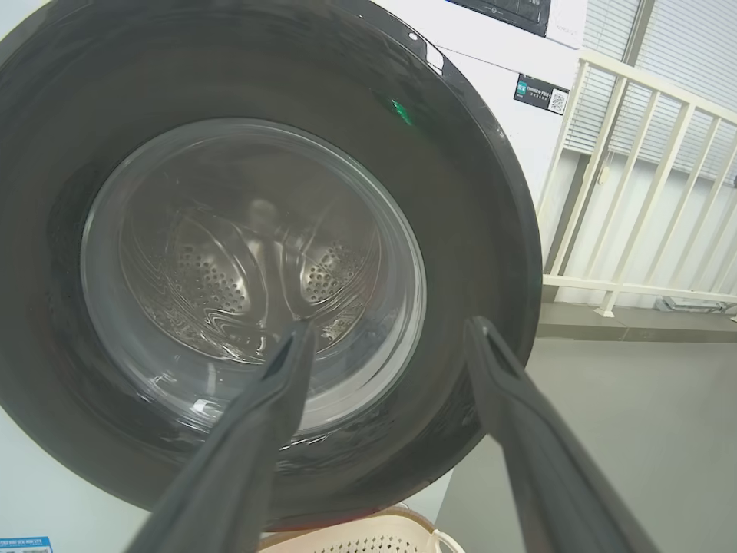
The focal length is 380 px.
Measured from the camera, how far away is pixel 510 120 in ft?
1.15

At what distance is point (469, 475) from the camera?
0.80 meters

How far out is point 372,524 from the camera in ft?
1.58

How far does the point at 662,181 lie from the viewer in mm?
1329

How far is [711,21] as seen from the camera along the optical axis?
1.21 metres

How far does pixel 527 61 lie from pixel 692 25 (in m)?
1.49

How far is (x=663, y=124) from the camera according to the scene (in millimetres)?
1276

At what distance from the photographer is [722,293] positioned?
156.0 centimetres

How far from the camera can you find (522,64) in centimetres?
33.0

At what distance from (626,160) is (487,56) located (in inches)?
53.25

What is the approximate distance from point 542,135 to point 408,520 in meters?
0.52

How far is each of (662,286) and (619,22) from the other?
3.508 feet

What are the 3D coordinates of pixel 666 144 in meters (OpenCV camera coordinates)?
(1.090, -0.485, 1.291)

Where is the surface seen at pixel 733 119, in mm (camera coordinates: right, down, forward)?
(1288, -560, 1210)

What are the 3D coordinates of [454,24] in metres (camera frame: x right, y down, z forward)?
(0.073, -0.214, 0.316)

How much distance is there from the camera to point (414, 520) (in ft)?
1.67

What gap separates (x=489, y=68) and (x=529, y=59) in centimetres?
3.7

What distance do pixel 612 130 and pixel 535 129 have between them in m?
1.22
